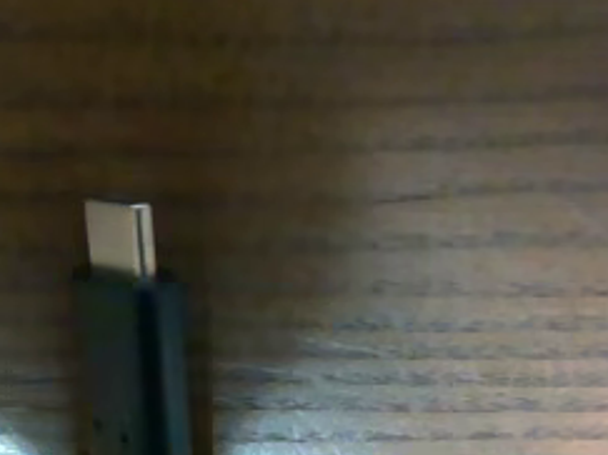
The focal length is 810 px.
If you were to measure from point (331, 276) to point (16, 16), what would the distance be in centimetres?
3.9

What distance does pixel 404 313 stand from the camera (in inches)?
3.44

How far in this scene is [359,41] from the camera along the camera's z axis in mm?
74

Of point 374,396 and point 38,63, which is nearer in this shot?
point 38,63

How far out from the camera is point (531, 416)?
9.7cm

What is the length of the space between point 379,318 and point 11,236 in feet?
0.13

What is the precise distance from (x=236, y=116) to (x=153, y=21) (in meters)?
0.01

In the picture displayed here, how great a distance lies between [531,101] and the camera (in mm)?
80

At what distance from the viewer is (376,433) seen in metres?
0.09

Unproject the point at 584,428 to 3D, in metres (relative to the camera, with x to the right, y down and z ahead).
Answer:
(0.030, 0.023, 0.099)

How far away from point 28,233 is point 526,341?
5.3 centimetres

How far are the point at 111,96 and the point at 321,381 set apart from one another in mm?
38

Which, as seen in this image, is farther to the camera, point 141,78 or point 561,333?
point 561,333

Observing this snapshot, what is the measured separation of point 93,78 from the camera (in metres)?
0.07

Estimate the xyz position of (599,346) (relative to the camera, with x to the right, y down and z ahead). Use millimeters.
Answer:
(30, 13, 94)

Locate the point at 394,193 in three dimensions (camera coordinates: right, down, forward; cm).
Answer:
(0.8, -0.3, 8.1)

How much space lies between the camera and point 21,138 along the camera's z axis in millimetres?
71

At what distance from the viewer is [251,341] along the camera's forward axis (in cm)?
8.6

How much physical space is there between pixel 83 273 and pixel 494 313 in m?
0.04

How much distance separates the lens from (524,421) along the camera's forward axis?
0.10 m
